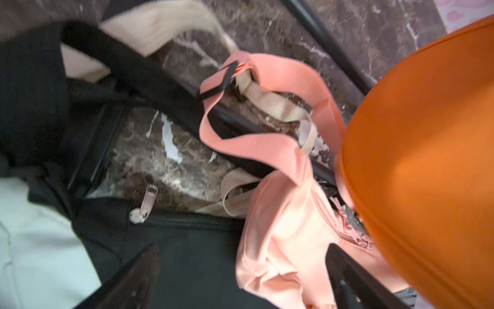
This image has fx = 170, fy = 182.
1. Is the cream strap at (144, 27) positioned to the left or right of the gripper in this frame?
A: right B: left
B
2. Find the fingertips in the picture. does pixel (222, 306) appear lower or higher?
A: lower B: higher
A
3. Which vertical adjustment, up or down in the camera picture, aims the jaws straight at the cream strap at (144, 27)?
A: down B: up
B
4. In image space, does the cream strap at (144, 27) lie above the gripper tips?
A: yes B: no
A
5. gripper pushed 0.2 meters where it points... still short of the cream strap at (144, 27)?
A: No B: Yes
A
